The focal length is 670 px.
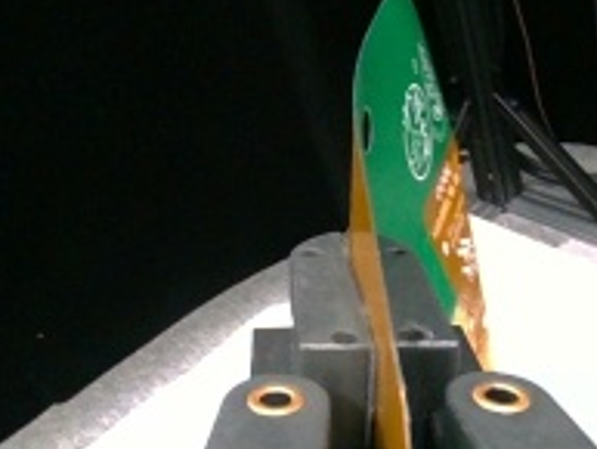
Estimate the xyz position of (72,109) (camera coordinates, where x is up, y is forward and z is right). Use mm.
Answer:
(191, 1127, -379)

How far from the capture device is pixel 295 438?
0.209ft

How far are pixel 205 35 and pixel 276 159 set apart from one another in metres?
0.312

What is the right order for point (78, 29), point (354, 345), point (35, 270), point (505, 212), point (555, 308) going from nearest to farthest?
point (354, 345)
point (555, 308)
point (78, 29)
point (35, 270)
point (505, 212)

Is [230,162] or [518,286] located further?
[230,162]

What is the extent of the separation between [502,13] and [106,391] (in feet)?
3.750

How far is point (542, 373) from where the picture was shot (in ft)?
1.349

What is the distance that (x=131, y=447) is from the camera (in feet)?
1.516

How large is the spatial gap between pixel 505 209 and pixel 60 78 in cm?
105.6

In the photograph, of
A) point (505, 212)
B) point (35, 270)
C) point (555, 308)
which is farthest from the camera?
point (505, 212)

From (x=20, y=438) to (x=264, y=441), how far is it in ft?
4.743

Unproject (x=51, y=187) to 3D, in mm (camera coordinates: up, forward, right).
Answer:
(64, 1157, -428)

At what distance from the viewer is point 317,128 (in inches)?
57.19

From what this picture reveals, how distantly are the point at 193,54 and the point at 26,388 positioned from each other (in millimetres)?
709

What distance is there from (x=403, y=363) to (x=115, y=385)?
4.598 feet

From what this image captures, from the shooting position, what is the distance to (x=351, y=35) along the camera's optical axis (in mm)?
1411

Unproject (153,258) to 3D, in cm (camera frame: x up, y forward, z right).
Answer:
(-6.8, 133.5, -29.0)

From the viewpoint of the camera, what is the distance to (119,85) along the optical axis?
1.158 metres

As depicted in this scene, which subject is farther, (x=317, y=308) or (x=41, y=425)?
(x=41, y=425)

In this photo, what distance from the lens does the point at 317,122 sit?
4.742 feet

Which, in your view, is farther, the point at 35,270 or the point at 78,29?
the point at 35,270

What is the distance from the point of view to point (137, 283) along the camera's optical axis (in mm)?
1339

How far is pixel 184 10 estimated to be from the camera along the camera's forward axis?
1.176m
